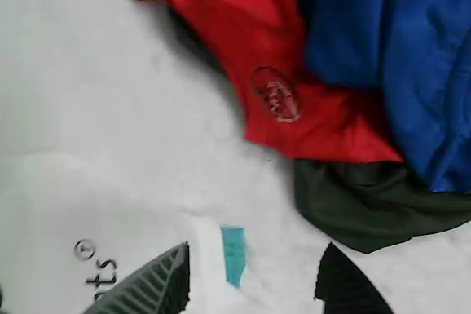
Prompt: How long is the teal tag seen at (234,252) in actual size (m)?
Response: 0.040

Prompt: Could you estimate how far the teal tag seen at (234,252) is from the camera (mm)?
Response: 238

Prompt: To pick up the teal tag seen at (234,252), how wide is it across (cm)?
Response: 1.5

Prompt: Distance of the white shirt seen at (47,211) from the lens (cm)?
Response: 27.2

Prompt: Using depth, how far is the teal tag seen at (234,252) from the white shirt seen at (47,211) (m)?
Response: 0.142

